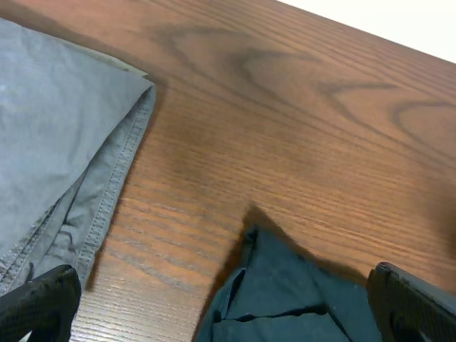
the black fabric at (282, 302) camera range: 0.300 m
horizontal and vertical gripper correction for the black fabric at (282, 302): right 0.057 m, then down 0.175 m
